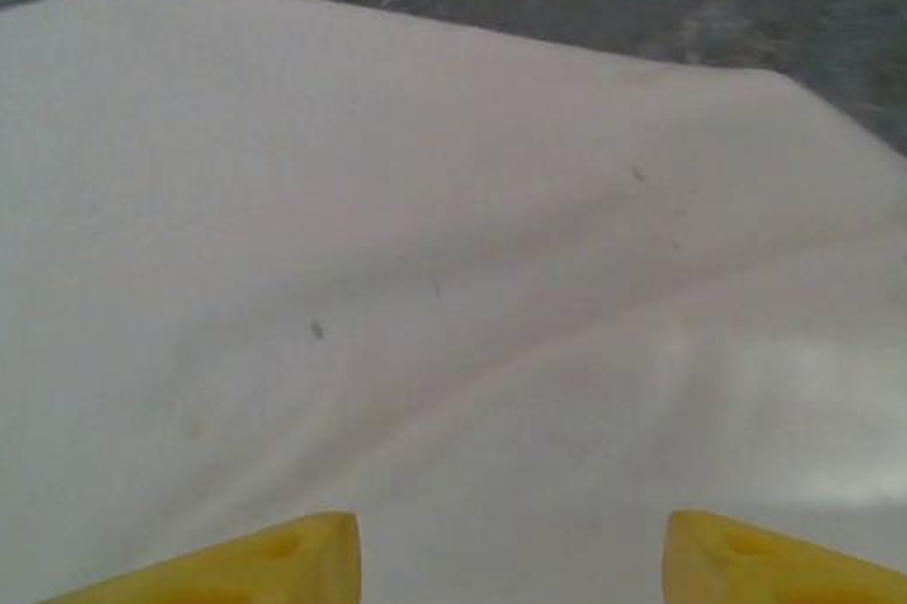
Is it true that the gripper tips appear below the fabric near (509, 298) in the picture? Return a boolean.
true
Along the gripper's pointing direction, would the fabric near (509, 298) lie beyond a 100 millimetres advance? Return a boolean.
false
